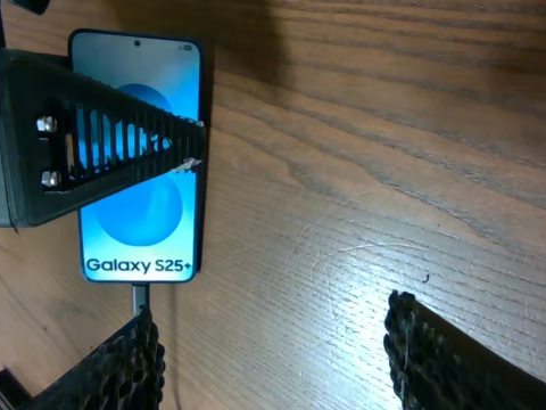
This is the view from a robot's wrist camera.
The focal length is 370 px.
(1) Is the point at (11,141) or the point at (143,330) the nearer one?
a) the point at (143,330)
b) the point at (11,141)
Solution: a
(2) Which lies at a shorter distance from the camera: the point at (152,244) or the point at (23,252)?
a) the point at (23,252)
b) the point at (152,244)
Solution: b
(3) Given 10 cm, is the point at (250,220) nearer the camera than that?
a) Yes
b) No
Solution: b
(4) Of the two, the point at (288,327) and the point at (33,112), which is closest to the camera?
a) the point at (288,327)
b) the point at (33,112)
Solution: b
